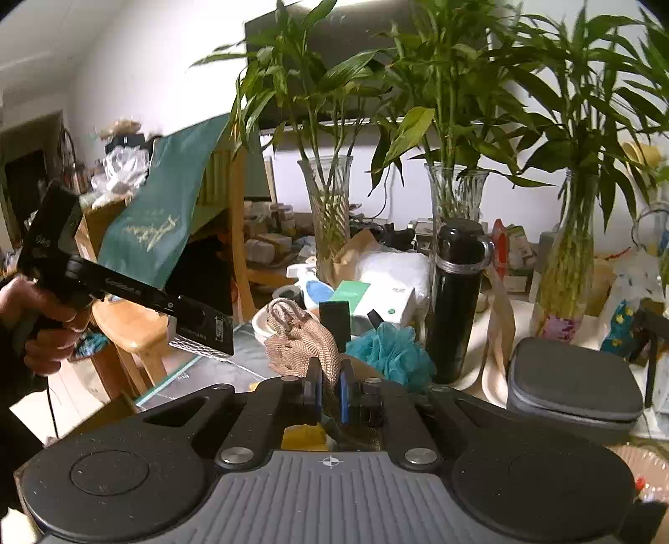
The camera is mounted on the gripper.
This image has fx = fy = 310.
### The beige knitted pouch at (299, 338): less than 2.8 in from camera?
No.

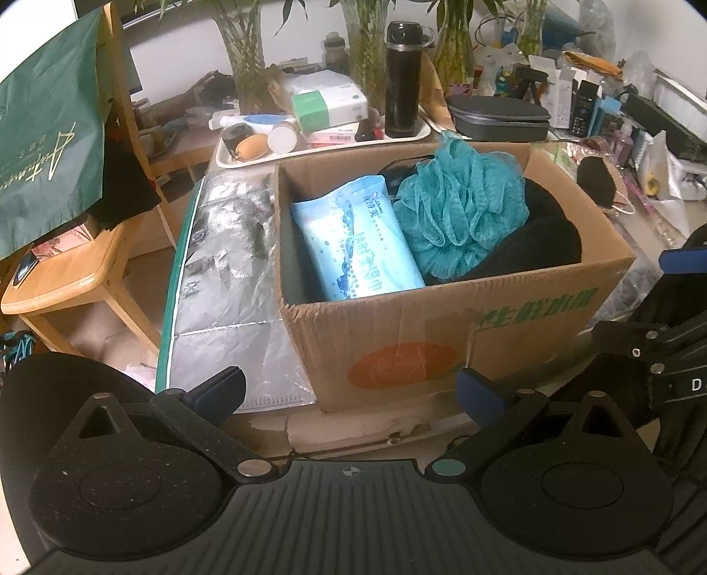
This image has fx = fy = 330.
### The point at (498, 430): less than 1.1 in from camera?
No.

